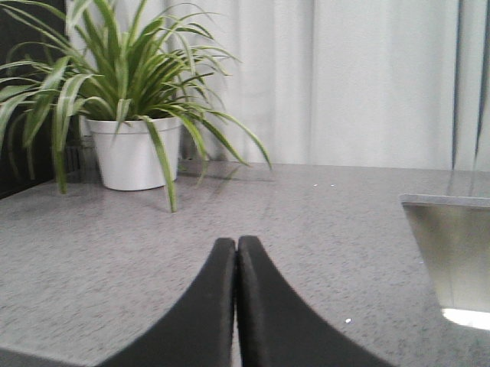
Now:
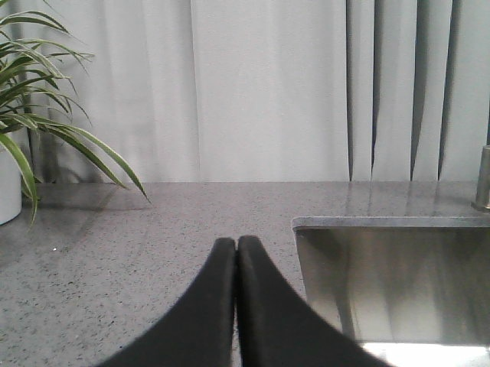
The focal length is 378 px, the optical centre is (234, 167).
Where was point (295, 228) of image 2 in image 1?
[401, 203]
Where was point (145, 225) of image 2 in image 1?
[274, 192]
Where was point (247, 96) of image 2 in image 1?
[358, 91]
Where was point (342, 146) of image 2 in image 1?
[446, 137]
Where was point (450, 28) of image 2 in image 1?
out of view
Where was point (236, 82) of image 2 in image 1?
[348, 78]
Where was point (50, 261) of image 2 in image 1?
[213, 208]
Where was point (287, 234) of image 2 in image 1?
[396, 205]
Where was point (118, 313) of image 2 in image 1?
[275, 240]
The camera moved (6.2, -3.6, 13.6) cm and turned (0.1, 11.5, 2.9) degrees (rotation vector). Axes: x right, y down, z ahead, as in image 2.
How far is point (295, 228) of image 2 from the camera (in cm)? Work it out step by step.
Same point in image 1: (401, 203)
Lens distortion: small
Corrected for the turn = (401, 203) rotated by (-0.1, -11.5, -2.9) degrees = (318, 195)
Parallax in y = 195 - 228 = -33 px
Pixels from centre = 195 - 167 = 28 px
Depth = (focal length * move down - pixels from centre * move ahead) / parallax = (378 * (-3.6) - 28 * 13.6) / (-33) = (-1360.8 - 380.8) / (-33) = -1741.6 / (-33) = 52.8 cm
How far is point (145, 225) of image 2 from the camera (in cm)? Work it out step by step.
Same point in image 1: (274, 192)
Lens distortion: small
Corrected for the turn = (274, 192) rotated by (-0.1, -11.5, -2.9) degrees = (199, 193)
Parallax in x = 199 - 145 = 54 px
Pixels from centre = 199 - 234 = -35 px
Depth = (focal length * move right - pixels from centre * move ahead) / parallax = (378 * 6.2 - (-35) * 13.6) / 54 = (2343.6 - (-476)) / 54 = 2819.6 / 54 = 52.2 cm
